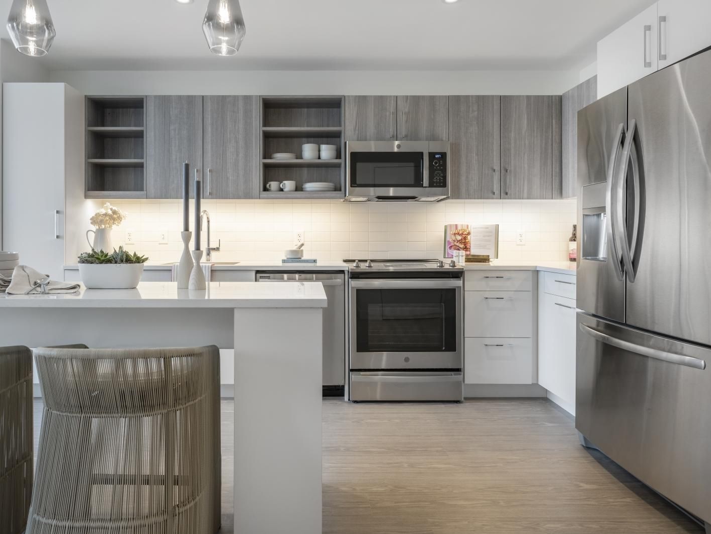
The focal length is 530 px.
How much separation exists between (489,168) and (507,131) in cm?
30

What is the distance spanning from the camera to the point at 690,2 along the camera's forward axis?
7.22 ft

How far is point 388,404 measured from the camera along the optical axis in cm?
357

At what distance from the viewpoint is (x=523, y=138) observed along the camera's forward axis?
3993mm

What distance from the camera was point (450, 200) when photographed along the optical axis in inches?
167

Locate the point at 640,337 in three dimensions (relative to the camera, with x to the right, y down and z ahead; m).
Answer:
(1.15, 0.29, 2.22)

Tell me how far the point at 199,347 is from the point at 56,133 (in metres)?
2.82

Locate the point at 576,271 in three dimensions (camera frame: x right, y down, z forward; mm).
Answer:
(1175, 23, 2904)

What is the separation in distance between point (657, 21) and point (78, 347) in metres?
2.67

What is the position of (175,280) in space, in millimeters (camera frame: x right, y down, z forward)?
(-1214, 90, 3491)

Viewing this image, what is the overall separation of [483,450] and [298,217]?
226 cm

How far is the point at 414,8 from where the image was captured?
3065 millimetres

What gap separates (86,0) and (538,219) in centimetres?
347

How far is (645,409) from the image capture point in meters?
2.19

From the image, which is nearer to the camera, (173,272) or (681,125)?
(681,125)

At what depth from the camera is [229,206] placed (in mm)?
4145

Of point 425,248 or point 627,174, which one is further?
point 425,248

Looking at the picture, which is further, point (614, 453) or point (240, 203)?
point (240, 203)

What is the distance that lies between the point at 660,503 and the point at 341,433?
151cm

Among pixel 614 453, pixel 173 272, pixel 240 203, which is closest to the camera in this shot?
pixel 614 453

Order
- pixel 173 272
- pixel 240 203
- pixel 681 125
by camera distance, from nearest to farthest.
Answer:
1. pixel 681 125
2. pixel 173 272
3. pixel 240 203

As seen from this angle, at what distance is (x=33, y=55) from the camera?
1612 millimetres

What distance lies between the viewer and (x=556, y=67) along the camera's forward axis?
415 centimetres
